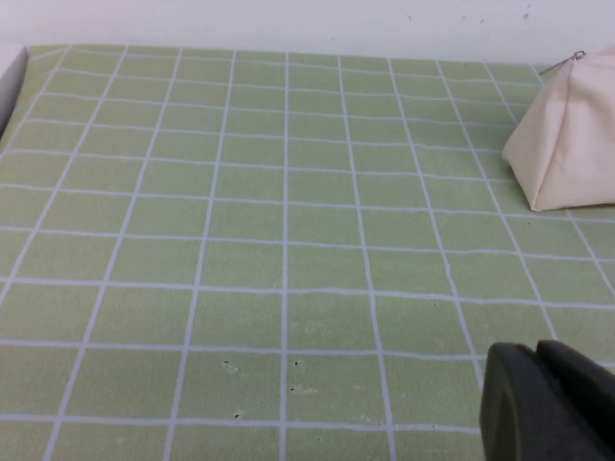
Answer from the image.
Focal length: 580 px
Camera-to-surface at (x=290, y=217) range (meters)? Number only.
0.386

Compute the depth difference, the surface at (x=369, y=100) minus the surface at (x=532, y=343). [meters] Number only.
0.202

Distance to the surface at (x=159, y=151) exceeds distance to the surface at (x=281, y=306) by how much (meters)? Number only.
0.111

is the camera less than 0.3 m away from the surface at (x=470, y=152)
Yes or no?
no

Range to the surface at (x=36, y=267) (meters)? Number only.
0.336

